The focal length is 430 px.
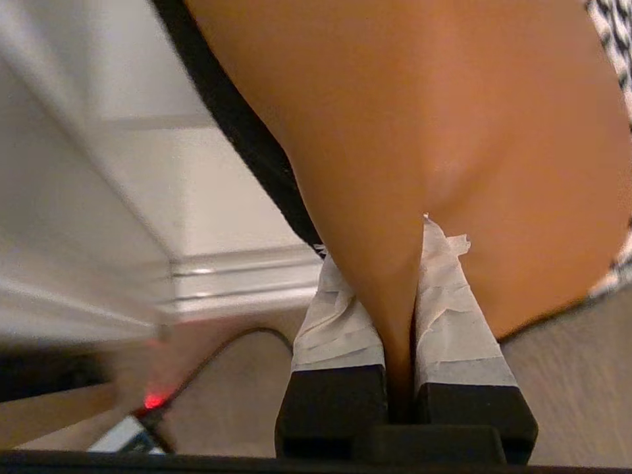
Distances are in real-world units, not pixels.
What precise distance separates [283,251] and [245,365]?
22.2 cm

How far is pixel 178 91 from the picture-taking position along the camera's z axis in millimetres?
367

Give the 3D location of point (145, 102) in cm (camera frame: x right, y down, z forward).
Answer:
(-13.9, -11.1, 36.4)

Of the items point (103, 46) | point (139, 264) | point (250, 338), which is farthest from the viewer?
point (250, 338)

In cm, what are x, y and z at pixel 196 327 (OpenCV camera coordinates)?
(-21.7, 16.6, 79.9)

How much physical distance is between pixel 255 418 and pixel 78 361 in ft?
0.99

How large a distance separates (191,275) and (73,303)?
1.197 ft

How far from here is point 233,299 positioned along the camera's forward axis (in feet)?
2.55

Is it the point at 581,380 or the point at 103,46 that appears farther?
the point at 581,380

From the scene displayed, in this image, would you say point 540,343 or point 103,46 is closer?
point 103,46

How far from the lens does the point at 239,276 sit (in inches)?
31.11

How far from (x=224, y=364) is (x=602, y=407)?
802 millimetres

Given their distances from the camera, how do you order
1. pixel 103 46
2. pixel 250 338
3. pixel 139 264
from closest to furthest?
pixel 103 46 < pixel 139 264 < pixel 250 338

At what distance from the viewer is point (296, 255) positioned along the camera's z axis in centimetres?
81.9

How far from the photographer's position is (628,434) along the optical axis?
0.86 meters

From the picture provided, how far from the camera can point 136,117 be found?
35.7cm

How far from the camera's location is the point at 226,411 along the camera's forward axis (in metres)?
0.76

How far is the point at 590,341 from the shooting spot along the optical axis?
92.2cm

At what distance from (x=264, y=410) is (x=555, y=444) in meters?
0.60

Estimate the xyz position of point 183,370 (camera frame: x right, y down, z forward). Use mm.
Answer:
(-234, 239, 774)

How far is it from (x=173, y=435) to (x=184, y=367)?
11.2cm

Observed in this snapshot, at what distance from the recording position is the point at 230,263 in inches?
31.23

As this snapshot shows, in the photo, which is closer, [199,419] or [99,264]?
[99,264]
